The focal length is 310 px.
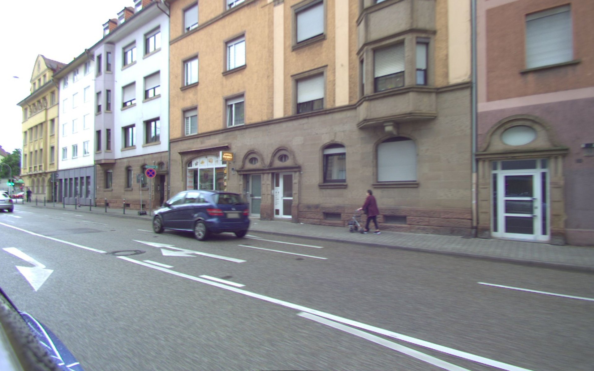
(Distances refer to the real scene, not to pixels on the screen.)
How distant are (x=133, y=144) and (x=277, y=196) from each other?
52.5 feet

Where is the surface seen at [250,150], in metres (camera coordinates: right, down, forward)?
(-2.19, -1.74, 16.22)

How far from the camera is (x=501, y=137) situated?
958 cm

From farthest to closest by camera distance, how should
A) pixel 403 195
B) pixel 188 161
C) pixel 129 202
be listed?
pixel 129 202
pixel 188 161
pixel 403 195

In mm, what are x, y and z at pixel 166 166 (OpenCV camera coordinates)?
(-8633, -1215, 21227)

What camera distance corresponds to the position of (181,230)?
33.6 ft

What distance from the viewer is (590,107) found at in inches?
329

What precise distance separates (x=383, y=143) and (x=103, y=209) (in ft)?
79.2

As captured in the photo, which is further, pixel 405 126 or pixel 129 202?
pixel 129 202

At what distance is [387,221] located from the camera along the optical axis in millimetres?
11868

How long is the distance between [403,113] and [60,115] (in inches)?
1545

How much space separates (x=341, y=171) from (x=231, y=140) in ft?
22.2

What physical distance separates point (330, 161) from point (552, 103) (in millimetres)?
7972

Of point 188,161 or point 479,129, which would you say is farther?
point 188,161

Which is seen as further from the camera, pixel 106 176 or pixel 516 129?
pixel 106 176

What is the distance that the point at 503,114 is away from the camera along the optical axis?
955 centimetres

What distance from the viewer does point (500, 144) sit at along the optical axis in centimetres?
959

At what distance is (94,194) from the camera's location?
2857 cm

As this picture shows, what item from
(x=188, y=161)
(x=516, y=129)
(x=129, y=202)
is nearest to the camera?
(x=516, y=129)

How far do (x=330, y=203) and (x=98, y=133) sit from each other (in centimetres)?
2385

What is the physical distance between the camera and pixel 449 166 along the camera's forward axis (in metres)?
10.5

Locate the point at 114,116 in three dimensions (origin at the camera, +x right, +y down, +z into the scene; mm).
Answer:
(-15129, -5634, 26279)

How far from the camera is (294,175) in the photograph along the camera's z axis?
47.3ft
